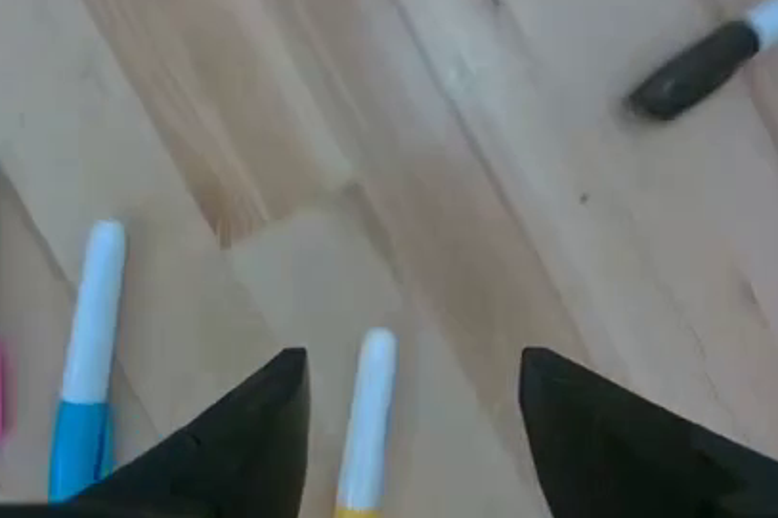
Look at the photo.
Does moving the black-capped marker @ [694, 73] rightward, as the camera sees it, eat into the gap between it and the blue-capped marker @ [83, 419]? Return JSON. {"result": "no"}
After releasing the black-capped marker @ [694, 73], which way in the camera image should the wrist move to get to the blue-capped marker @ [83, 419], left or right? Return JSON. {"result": "left"}
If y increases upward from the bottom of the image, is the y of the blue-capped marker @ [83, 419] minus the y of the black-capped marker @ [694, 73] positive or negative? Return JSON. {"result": "negative"}
